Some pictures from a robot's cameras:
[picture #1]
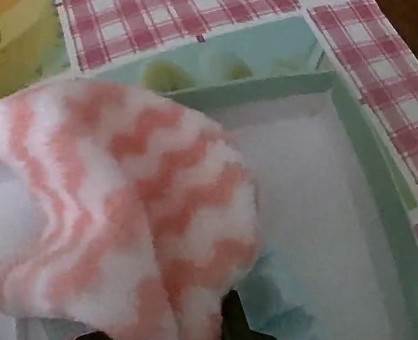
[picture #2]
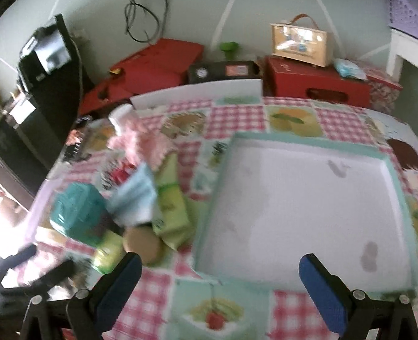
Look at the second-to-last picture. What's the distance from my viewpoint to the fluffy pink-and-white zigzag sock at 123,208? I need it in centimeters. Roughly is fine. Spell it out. Nine centimetres
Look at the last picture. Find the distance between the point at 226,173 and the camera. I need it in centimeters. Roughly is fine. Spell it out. Thirty centimetres
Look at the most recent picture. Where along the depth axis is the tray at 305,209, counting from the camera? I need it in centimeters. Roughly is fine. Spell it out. Twenty-three centimetres
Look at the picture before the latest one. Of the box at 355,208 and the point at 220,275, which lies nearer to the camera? The point at 220,275
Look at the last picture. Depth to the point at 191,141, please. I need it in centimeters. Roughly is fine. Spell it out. Thirty-eight centimetres
